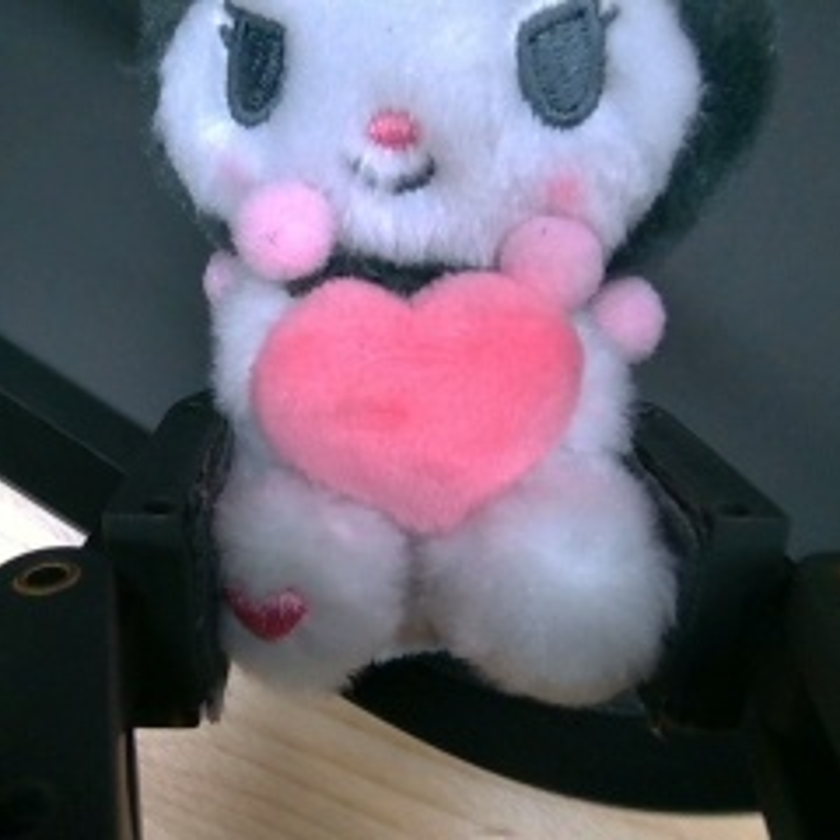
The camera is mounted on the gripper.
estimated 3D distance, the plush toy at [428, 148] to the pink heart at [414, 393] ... 2 cm.
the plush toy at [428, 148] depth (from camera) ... 6 cm.
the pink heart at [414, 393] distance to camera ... 6 cm.
